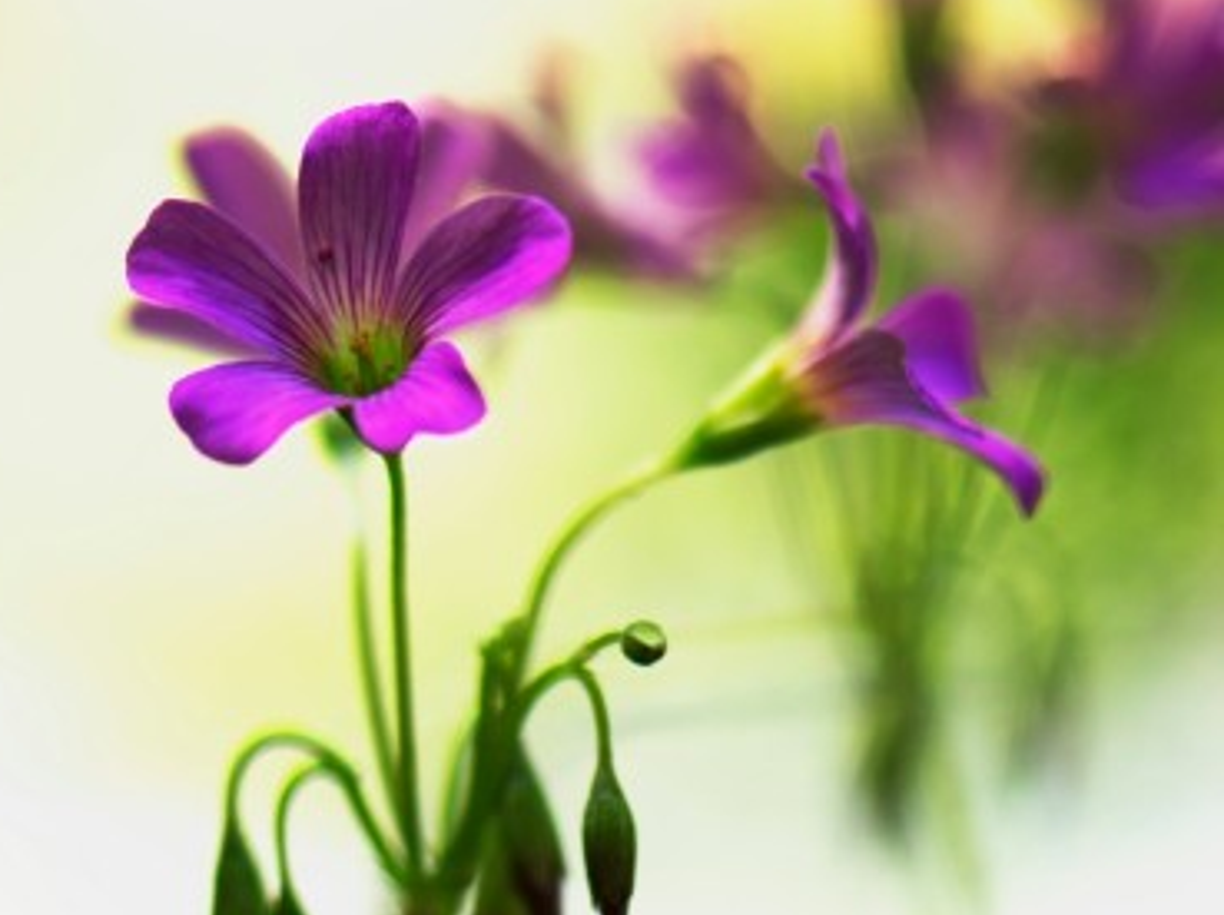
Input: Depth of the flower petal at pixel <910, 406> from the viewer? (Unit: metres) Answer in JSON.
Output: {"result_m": 0.198}
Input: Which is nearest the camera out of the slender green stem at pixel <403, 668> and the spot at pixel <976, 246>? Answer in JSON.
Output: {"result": "slender green stem at pixel <403, 668>"}
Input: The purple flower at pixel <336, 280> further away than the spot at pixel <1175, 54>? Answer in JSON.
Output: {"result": false}
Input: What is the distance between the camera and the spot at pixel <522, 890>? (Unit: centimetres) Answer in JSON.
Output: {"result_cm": 19.0}
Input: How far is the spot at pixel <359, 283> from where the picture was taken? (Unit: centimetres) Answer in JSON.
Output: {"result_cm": 19.3}
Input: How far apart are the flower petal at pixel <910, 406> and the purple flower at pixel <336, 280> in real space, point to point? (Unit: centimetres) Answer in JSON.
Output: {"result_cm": 2.4}
